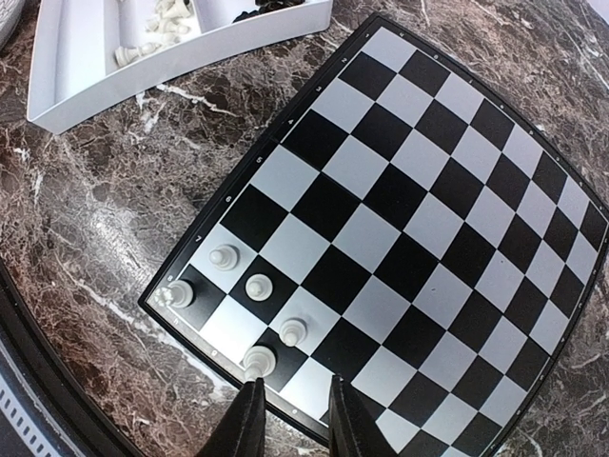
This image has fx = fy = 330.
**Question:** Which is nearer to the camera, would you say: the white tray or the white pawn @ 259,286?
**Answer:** The white pawn

